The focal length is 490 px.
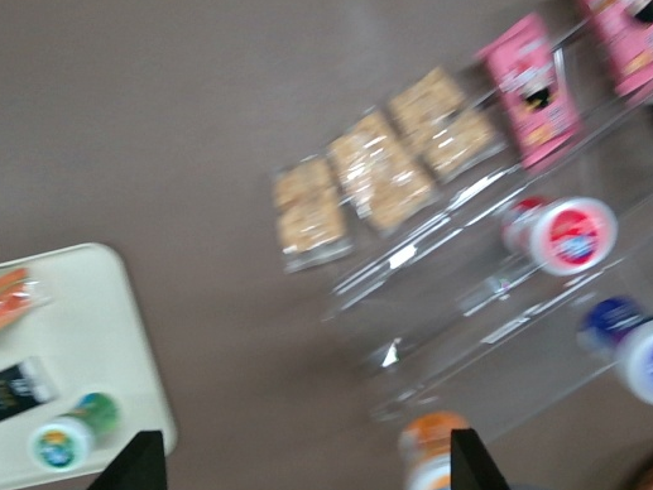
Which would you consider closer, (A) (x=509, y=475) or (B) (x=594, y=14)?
(B) (x=594, y=14)

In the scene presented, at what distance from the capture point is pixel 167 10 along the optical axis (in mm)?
517

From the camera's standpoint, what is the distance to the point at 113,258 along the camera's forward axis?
55.0 centimetres

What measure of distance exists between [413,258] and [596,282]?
0.667 feet

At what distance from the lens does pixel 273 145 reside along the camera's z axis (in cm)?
52.7

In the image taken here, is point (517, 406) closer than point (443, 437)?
No

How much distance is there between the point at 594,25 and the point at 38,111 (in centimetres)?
56.9

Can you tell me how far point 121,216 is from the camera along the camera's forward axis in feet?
1.79

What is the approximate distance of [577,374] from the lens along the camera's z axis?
0.54 m

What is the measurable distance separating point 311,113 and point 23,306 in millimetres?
389

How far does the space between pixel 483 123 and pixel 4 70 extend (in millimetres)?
502

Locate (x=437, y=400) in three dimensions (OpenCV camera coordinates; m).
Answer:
(0.128, 0.179, 0.547)

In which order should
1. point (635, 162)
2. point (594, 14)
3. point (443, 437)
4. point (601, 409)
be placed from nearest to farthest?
point (443, 437)
point (594, 14)
point (635, 162)
point (601, 409)

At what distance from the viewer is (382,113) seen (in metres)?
0.51

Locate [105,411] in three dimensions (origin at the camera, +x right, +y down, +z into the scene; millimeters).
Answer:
(-250, 189, 549)

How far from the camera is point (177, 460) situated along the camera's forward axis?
1.898 feet

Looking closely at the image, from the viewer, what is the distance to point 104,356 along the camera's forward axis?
1.856ft

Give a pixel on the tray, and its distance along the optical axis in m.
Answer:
[124,344], 0.562 m
